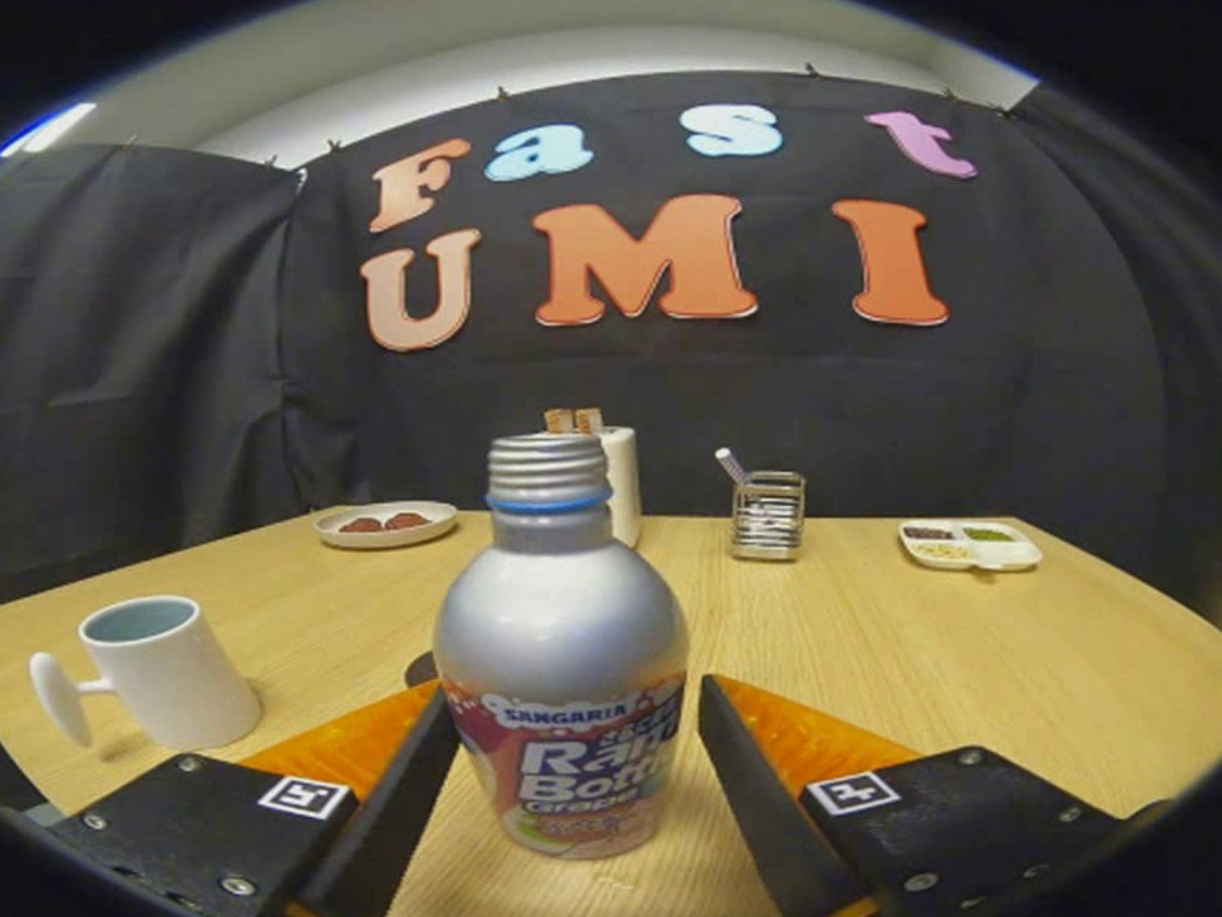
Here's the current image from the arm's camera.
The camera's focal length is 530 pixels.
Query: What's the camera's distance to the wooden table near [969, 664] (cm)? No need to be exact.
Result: Maybe 27 cm.
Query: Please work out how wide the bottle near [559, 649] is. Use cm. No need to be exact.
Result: The bottle near [559, 649]: about 7 cm.
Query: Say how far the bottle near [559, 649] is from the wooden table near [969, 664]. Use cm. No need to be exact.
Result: It comes to 34 cm.
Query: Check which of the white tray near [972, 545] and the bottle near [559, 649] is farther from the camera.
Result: The white tray, I'd say.
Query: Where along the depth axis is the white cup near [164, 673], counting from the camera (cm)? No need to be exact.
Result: Looks like 21 cm.
